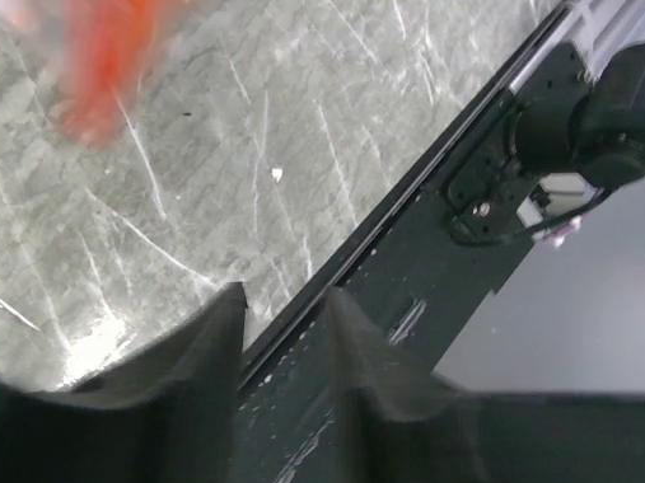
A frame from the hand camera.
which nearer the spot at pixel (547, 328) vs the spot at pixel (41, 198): The spot at pixel (41, 198)
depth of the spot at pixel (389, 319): 39 centimetres
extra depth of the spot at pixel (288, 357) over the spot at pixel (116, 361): 6 centimetres
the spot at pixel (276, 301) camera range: 35 centimetres
